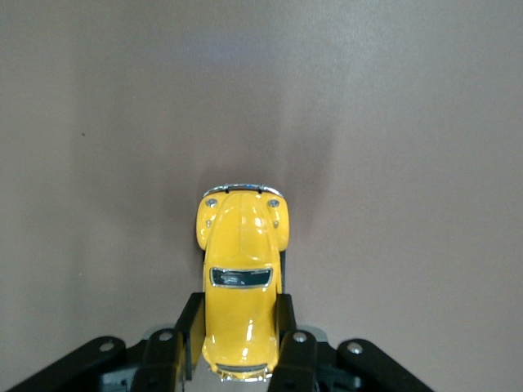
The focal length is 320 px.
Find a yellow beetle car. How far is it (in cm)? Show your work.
Location: (242, 220)
Edges: (203, 282), (283, 282)
Apparent size = 283 - 203 = 80 px
Real size ≈ 3.6 cm
Distance = focal length × real size / apparent size = 320 × 3.6 / 80 = 14.4 cm
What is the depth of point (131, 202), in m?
0.161
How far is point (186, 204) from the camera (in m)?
0.162
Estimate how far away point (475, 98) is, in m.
0.156
